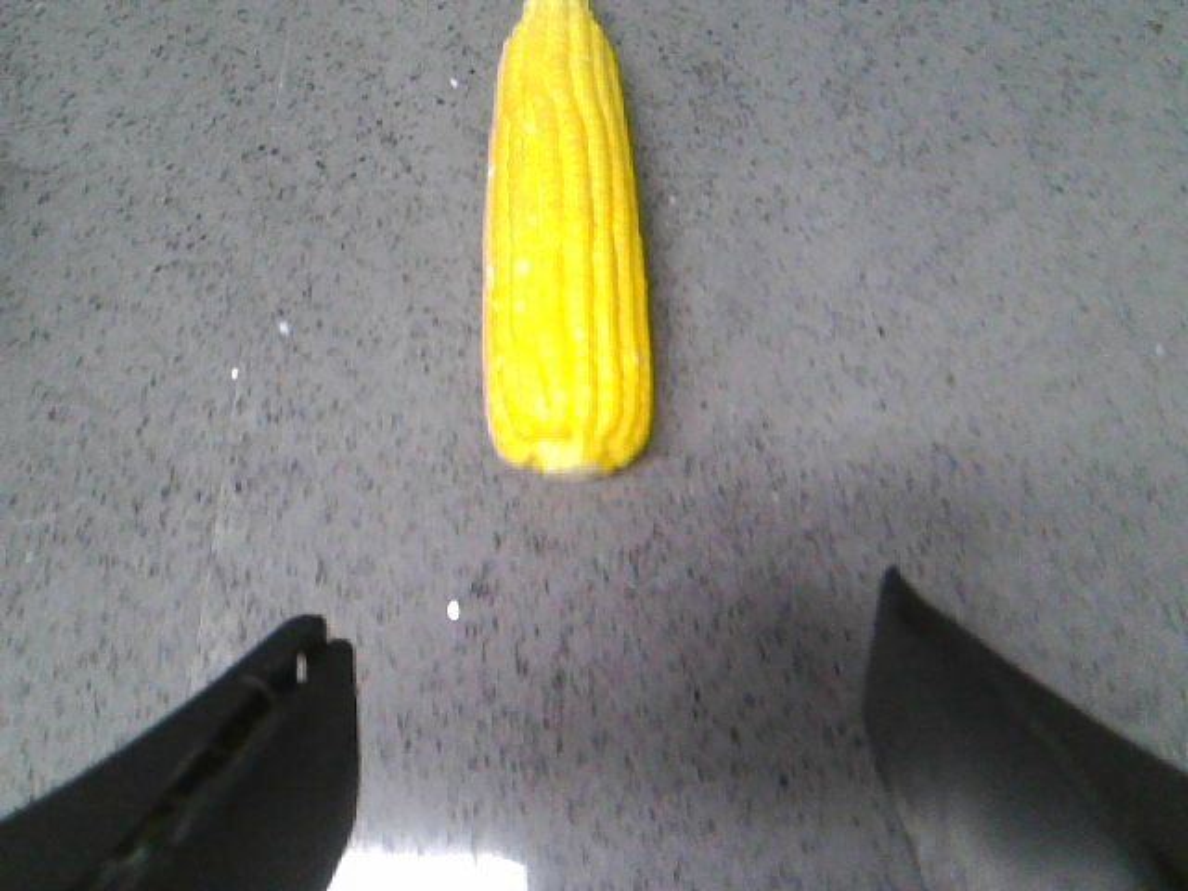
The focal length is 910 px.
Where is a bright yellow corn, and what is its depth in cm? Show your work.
Pixel: (567, 344)
Endpoints: (485, 237), (641, 237)
Size in the image = 641 − 485 = 156 px
Actual size ≈ 4.8 cm
Depth = focal length × actual size ÷ size in the image = 910 × 4.8 ÷ 156 = 28.0 cm
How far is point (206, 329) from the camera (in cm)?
30.7
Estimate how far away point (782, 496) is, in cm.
29.5
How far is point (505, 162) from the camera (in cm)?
28.6
